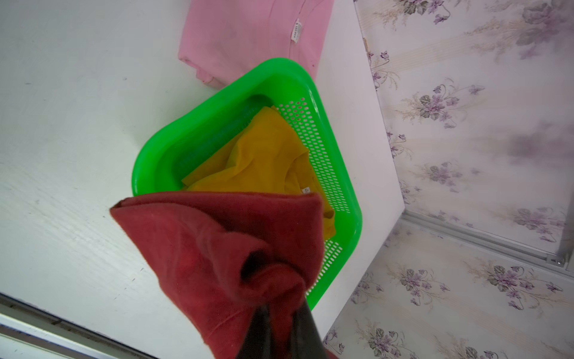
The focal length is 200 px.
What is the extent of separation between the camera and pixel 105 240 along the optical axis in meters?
0.26

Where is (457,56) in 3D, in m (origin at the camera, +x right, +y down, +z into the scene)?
(0.347, -0.226, 0.401)

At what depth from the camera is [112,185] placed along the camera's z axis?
0.845 ft

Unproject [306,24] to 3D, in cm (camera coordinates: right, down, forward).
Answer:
(4.2, -26.4, 37.0)

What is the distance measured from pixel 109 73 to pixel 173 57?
75 mm

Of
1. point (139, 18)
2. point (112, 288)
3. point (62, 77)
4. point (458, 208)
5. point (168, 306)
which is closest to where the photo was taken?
point (62, 77)

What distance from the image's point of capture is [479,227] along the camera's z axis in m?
0.63

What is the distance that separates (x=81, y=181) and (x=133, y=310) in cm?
19.0

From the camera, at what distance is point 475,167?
20.49 inches

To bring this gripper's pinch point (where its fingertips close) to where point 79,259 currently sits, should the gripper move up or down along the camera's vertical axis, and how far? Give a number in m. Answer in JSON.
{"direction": "down", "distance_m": 0.047}

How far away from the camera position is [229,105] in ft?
0.76

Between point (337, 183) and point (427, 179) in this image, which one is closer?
point (337, 183)

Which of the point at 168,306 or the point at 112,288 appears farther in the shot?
the point at 168,306

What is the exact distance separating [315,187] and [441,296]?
1.828 feet

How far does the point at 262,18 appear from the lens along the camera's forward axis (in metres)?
0.32

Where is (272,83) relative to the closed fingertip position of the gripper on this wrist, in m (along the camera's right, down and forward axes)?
(-0.016, -0.174, 0.189)

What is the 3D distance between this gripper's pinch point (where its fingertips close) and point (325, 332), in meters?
0.64

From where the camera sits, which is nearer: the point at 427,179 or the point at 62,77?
the point at 62,77

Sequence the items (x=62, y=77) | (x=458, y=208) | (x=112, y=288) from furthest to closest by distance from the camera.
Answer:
(x=458, y=208)
(x=112, y=288)
(x=62, y=77)

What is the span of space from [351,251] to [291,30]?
0.41 metres

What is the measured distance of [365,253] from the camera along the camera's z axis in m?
0.64

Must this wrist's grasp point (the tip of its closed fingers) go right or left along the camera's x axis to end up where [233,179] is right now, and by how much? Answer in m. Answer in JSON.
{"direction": "left", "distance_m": 0.076}

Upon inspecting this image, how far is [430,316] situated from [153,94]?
83.7 centimetres

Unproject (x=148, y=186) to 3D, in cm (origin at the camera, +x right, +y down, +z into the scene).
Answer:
(-13.7, 0.8, 20.3)

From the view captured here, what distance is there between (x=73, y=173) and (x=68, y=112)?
65 millimetres

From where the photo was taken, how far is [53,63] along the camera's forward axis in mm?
212

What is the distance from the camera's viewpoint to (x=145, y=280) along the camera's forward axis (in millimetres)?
299
